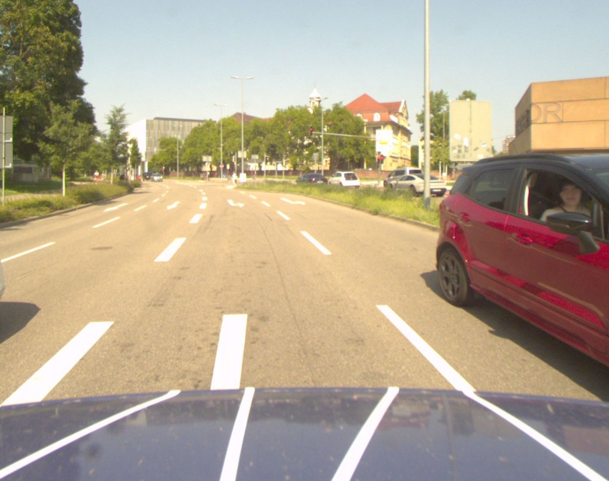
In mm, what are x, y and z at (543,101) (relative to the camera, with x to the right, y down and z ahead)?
(16151, -9761, 30622)

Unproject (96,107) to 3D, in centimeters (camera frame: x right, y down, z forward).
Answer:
(-1732, -1078, 3185)

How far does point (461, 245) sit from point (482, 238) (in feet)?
1.45

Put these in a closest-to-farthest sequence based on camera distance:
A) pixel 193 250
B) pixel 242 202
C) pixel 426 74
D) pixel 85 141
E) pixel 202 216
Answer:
pixel 193 250 → pixel 426 74 → pixel 202 216 → pixel 85 141 → pixel 242 202

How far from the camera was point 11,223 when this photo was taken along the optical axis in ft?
44.5

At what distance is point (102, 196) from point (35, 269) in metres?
18.3

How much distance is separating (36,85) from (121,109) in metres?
6.22

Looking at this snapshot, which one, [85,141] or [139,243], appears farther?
[85,141]

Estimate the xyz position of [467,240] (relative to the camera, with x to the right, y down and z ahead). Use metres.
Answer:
(1.62, -0.04, 4.65)

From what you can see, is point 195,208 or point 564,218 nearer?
point 564,218

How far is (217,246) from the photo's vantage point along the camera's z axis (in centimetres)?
961

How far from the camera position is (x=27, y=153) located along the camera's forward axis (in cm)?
3081

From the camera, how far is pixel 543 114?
30.7 metres

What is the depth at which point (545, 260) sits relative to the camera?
3.41 meters

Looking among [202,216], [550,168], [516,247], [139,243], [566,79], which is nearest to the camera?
[516,247]

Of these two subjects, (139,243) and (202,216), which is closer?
(139,243)

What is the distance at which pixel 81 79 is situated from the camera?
99.6ft

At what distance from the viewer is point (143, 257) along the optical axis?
335 inches

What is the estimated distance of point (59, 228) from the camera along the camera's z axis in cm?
1296

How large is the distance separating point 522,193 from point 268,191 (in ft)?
93.0

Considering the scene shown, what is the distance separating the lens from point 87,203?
847 inches

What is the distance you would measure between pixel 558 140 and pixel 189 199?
83.0ft

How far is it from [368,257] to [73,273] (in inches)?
211
